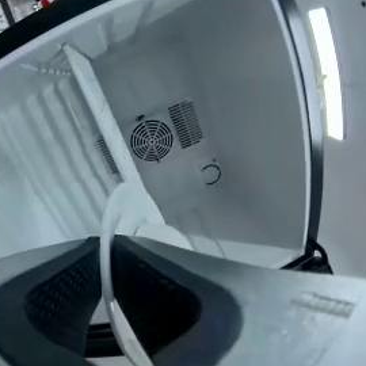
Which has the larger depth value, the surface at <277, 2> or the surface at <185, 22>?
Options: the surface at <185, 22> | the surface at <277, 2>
the surface at <185, 22>
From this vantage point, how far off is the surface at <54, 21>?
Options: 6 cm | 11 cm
11 cm
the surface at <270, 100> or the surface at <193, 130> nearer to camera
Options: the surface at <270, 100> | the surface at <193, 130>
the surface at <270, 100>
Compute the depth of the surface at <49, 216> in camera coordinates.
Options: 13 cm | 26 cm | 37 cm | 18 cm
37 cm
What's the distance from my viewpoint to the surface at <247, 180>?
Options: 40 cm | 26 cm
40 cm
